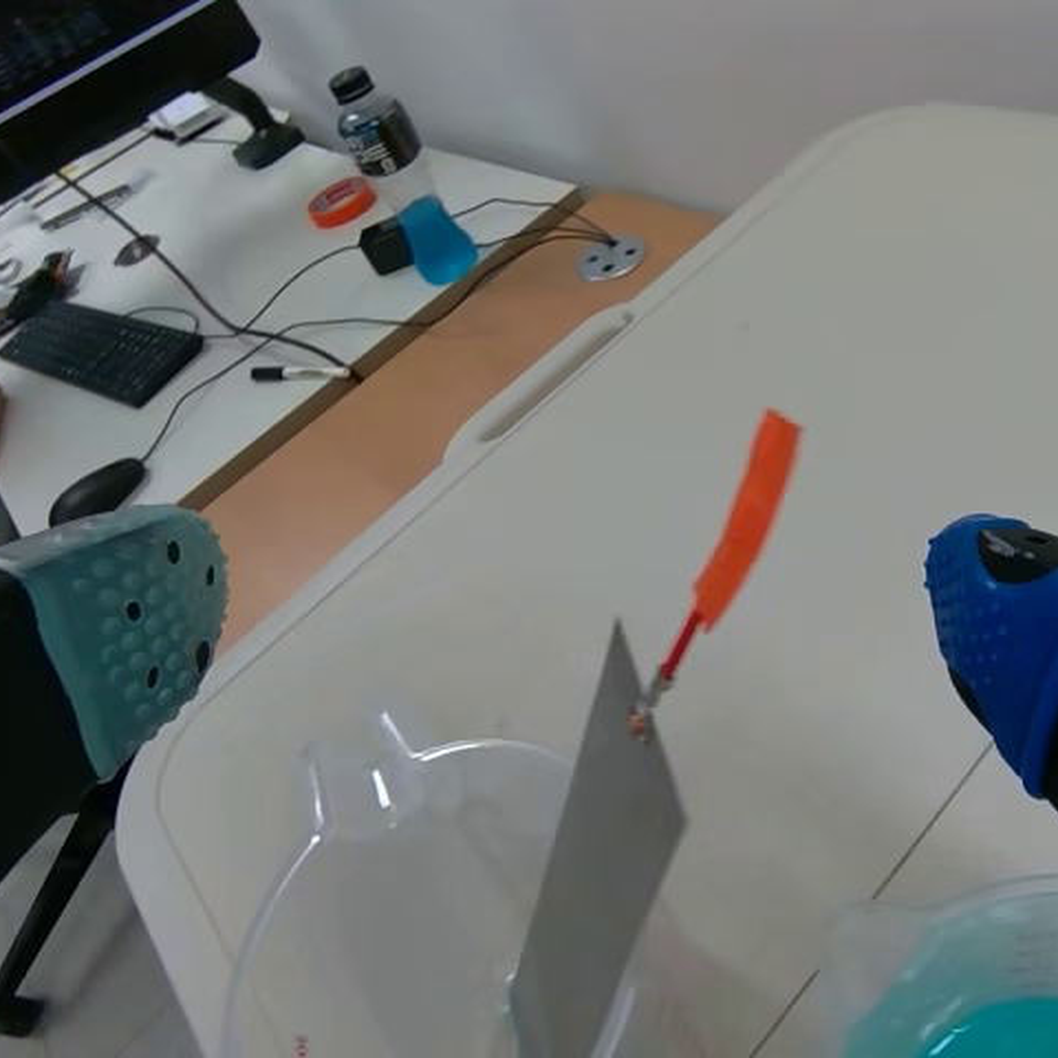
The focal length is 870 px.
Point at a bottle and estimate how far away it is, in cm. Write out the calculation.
Pixel: (375, 131)
Opposite edges: (375, 187), (426, 161)
Span in pixels = √((426 − 375)² + (187 − 161)²) = 57 px
True span ≈ 5.7 cm
Depth = focal length × true span ÷ span in pixels = 870 × 5.7 ÷ 57 = 87.0 cm
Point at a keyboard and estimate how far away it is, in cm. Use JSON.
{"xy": [122, 358], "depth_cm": 102.2}
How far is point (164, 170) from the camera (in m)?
1.46
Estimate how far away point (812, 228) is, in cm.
44.6
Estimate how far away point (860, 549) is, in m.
0.32
